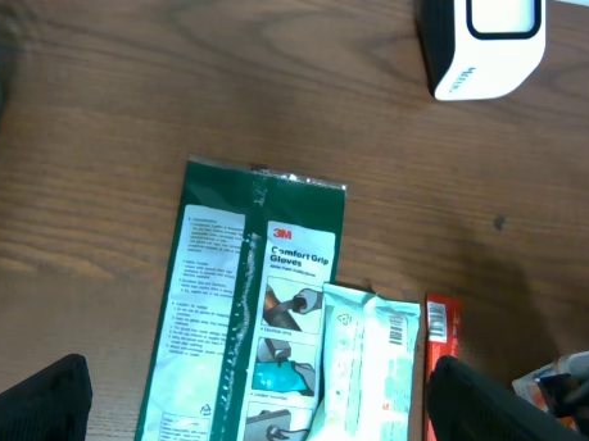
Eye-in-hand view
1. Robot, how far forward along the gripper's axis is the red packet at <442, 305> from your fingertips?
22.2 centimetres
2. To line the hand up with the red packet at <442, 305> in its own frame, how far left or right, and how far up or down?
right by 16.0 centimetres; down by 14.2 centimetres
